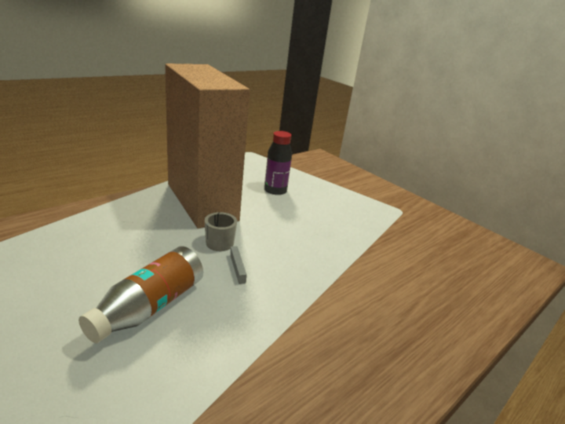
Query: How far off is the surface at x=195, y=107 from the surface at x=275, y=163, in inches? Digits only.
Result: 8
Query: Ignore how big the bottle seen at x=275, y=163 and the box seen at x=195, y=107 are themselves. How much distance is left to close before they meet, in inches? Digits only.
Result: 3
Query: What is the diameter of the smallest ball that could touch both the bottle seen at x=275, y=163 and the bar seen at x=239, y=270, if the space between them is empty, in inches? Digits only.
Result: 8
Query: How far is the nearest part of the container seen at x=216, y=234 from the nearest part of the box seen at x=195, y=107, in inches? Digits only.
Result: 1
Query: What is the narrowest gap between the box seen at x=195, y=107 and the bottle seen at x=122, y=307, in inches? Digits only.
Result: 4
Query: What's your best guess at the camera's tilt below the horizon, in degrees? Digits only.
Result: 29
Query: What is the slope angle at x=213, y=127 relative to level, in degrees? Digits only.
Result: 90
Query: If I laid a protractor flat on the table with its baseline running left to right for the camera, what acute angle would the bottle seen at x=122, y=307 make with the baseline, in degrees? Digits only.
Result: 58
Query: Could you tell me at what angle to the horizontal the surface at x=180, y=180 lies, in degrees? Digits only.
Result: 90
